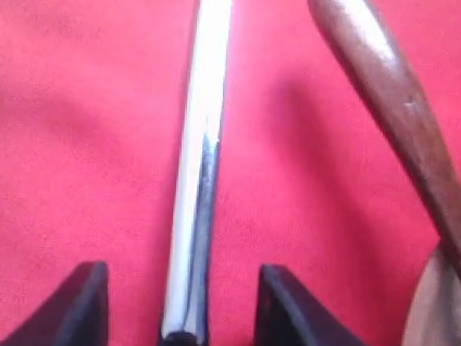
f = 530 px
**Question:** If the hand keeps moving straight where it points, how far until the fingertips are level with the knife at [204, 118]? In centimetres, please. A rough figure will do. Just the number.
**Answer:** 4

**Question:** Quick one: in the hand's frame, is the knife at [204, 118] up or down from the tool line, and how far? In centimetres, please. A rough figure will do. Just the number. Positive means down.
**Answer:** -3

